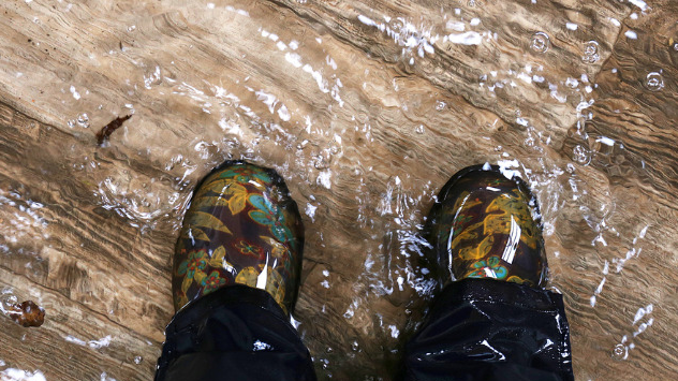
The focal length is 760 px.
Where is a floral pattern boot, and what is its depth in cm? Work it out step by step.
Pixel: (239, 236)
Endpoints: (178, 309), (277, 173)
Span in pixels = sqrt((277 - 178)^2 + (309 - 173)^2) = 168 px
Real span ≈ 14.0 cm
Depth = focal length * real span / span in pixels = 760 * 14.0 / 168 = 63.3 cm
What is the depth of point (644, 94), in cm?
66.9
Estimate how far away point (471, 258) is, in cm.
63.2
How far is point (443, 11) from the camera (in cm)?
66.6
